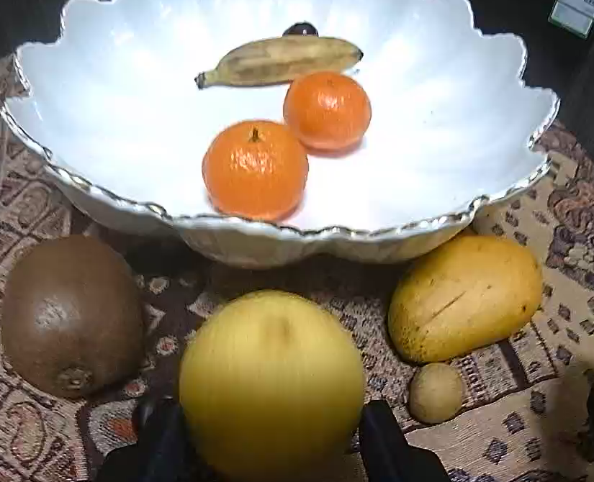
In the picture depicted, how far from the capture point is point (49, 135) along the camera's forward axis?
172 mm

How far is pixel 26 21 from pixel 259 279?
52.6 cm

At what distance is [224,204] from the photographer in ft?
0.630

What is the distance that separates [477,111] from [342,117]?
89mm

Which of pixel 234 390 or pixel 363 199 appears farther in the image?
pixel 363 199

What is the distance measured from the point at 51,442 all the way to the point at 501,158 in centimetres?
23.6

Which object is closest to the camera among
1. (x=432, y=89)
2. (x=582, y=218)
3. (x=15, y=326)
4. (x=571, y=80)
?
(x=15, y=326)

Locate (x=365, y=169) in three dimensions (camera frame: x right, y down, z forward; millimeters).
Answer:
(37, -39, 235)

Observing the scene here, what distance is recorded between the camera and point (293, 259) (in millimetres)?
152

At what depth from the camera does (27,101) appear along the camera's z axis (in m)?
0.177

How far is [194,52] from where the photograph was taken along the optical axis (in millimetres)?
285

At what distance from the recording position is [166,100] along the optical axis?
260 mm

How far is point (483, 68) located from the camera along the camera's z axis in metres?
0.247

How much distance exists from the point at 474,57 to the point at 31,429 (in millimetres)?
315

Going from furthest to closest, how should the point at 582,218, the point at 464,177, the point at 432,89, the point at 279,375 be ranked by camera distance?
1. the point at 432,89
2. the point at 582,218
3. the point at 464,177
4. the point at 279,375

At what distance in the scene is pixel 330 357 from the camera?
0.107 metres

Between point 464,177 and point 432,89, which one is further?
point 432,89

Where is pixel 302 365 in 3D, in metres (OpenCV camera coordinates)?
(0.001, 0.030, 0.103)

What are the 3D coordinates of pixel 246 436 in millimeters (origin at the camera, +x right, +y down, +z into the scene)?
(-12, 49, 103)

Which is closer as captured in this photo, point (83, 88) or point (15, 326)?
point (15, 326)

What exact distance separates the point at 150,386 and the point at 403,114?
21.7cm

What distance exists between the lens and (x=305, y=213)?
21.1 cm

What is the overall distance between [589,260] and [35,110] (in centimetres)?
30.6
